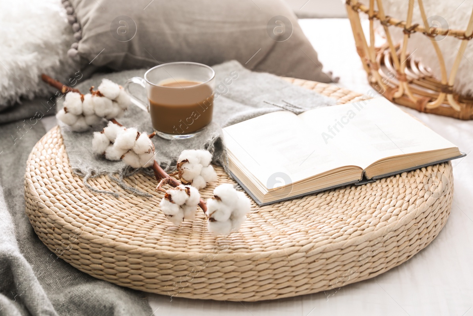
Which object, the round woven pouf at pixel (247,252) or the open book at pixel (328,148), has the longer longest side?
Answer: the round woven pouf
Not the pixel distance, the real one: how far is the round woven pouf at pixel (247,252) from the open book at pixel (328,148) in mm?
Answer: 197 millimeters
